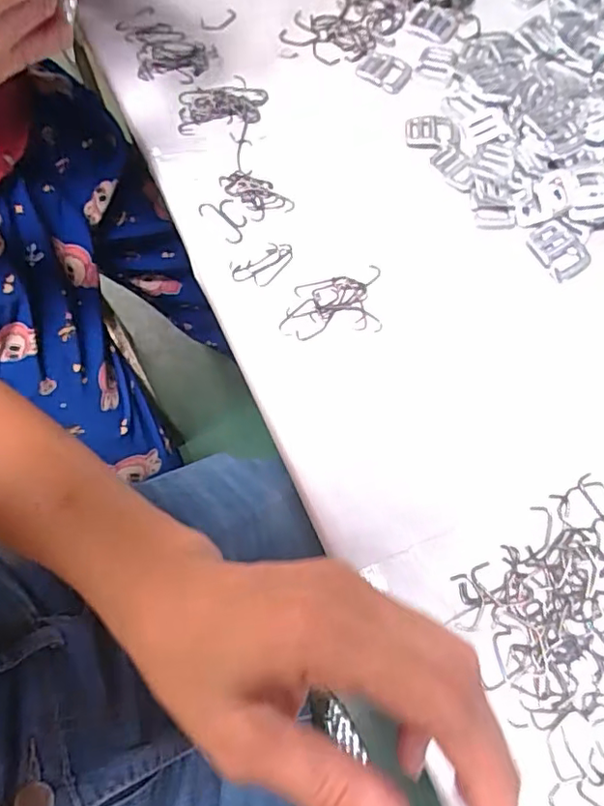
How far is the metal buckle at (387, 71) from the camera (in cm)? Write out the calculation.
Endpoints: (360, 60), (406, 84)
Actual span ≈ 4.6 cm
Span in pixels = sqrt((406 - 360)^2 + (84 - 60)^2) = 52 px
Focal length ≈ 570 px
Distance from the camera = focal length * actual span / span in pixels = 570 * 4.6 / 52 = 50.4 cm
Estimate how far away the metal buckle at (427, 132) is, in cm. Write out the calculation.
Endpoints: (405, 132), (456, 132)
Actual span ≈ 4.2 cm
Span in pixels = 456 - 405 = 51 px
Distance from the camera = focal length * actual span / span in pixels = 570 * 4.2 / 51 = 46.9 cm
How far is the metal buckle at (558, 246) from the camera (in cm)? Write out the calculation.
Endpoints: (541, 224), (579, 273)
Actual span ≈ 4.6 cm
Span in pixels = sqrt((579 - 541)^2 + (273 - 224)^2) = 62 px
Distance from the camera = focal length * actual span / span in pixels = 570 * 4.6 / 62 = 42.3 cm
